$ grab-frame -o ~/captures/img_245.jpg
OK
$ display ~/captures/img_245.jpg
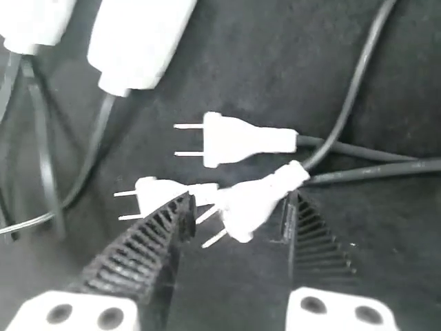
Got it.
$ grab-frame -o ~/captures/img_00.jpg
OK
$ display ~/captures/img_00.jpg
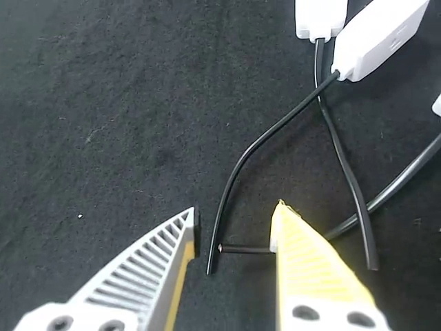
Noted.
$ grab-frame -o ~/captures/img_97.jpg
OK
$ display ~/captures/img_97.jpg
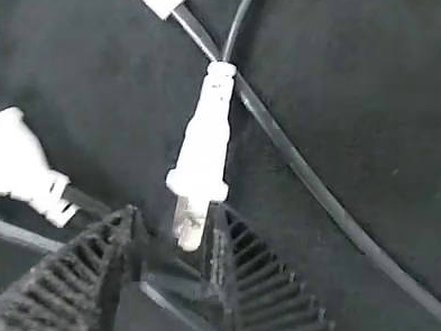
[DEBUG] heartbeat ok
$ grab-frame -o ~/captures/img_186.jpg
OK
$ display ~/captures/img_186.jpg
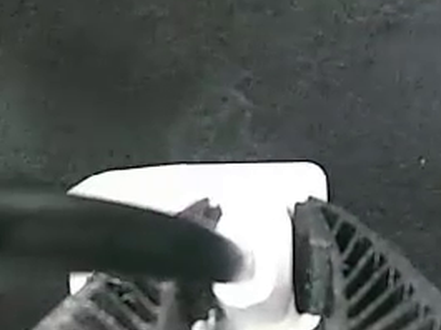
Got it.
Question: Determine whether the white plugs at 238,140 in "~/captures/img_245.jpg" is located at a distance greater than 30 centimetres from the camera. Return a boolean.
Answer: False

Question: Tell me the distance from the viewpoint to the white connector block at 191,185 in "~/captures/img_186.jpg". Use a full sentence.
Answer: The white connector block at 191,185 in "~/captures/img_186.jpg" appears at a camera distance of 14.1 centimetres.

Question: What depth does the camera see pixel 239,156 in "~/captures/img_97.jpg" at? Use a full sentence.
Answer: Measured from the camera, pixel 239,156 in "~/captures/img_97.jpg" is 16.2 centimetres away.

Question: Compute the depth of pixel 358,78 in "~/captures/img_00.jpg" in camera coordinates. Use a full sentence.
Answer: Pixel 358,78 in "~/captures/img_00.jpg" is at a depth of 17.3 centimetres.

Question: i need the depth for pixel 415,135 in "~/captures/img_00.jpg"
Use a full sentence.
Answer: The camera's distance to pixel 415,135 in "~/captures/img_00.jpg" comes out to 16.2 centimetres.

